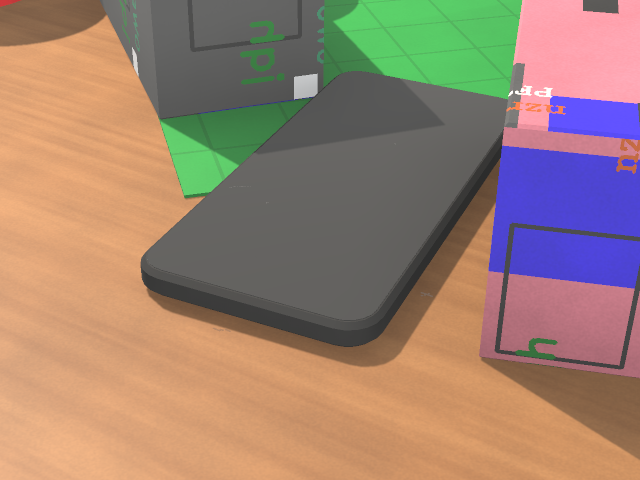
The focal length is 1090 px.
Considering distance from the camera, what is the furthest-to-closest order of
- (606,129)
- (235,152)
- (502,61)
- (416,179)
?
(502,61) → (235,152) → (416,179) → (606,129)

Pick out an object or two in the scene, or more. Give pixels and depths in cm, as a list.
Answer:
- phone (335,209): 32.3 cm

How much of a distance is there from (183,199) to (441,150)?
0.278 feet

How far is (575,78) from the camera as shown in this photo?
0.867 ft

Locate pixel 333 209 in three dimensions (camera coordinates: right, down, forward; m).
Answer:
(0.004, -0.009, 0.323)

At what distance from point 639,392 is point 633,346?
0.012 metres

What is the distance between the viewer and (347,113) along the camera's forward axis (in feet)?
1.238

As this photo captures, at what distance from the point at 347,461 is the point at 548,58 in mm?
112

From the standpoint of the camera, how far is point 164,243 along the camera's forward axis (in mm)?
307

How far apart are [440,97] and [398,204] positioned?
0.252 ft

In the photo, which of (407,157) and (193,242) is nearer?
(193,242)

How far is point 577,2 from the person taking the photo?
1.009 feet

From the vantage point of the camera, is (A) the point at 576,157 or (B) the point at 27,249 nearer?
(A) the point at 576,157

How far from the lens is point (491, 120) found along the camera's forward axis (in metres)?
0.374

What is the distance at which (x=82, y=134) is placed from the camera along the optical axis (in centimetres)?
38.3

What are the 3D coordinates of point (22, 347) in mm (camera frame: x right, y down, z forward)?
(-77, 28, 282)

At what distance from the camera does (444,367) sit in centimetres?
27.7

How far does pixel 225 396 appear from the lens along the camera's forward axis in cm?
26.7
